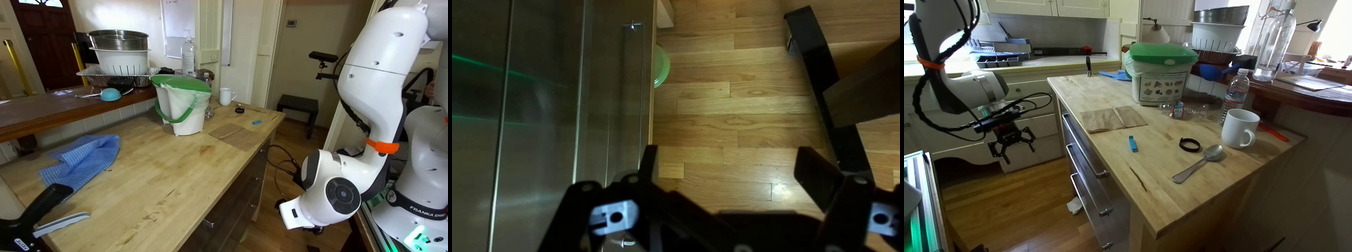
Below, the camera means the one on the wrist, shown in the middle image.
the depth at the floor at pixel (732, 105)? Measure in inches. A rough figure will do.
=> 38 inches
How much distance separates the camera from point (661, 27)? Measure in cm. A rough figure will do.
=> 105 centimetres
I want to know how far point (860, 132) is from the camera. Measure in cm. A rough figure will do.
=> 87 centimetres
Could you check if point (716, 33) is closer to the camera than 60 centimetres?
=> no
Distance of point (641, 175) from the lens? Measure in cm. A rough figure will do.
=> 12 centimetres
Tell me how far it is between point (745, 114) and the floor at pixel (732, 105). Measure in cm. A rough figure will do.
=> 6 centimetres
